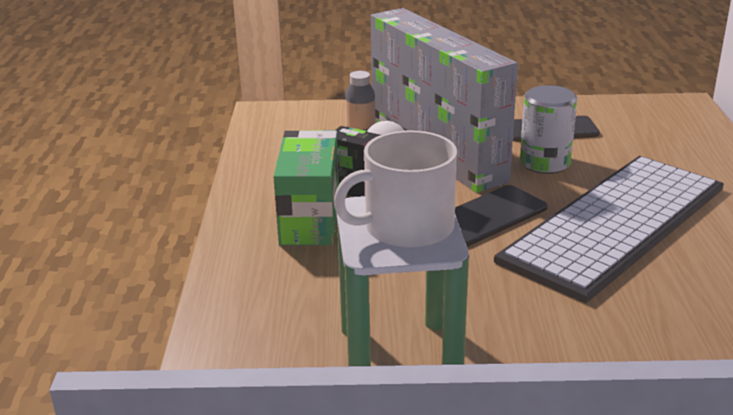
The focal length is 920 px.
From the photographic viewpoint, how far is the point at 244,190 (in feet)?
4.29

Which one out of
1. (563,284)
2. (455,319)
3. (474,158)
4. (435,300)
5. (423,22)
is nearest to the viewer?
(455,319)

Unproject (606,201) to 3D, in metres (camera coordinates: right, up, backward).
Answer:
(0.319, 0.009, -1.228)

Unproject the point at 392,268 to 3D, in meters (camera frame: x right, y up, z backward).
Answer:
(0.024, -0.056, -0.841)

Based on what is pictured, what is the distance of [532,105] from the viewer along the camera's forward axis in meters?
1.29

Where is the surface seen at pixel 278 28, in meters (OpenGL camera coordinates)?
(-0.257, 0.525, -2.699)

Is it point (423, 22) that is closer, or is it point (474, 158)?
point (474, 158)

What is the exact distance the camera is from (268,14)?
2678 millimetres

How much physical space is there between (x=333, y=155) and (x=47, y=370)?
114.8 cm

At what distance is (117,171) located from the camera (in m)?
2.84

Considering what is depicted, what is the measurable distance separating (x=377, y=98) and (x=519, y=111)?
0.25 meters

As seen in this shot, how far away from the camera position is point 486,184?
4.231ft

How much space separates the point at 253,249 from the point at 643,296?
47.8 centimetres

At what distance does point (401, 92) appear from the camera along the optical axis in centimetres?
139.2

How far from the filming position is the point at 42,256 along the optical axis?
2423 millimetres

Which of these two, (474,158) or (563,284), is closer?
(563,284)

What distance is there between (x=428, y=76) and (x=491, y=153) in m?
0.15

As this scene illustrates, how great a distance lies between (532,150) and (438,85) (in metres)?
0.17

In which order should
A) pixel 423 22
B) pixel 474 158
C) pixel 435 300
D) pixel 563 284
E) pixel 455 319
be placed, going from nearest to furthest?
1. pixel 455 319
2. pixel 435 300
3. pixel 563 284
4. pixel 474 158
5. pixel 423 22

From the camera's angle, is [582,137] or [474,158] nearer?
[474,158]

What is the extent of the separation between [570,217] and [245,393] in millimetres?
640

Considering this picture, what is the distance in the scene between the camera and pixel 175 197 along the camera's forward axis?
2687mm

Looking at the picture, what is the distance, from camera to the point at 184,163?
2.88 meters
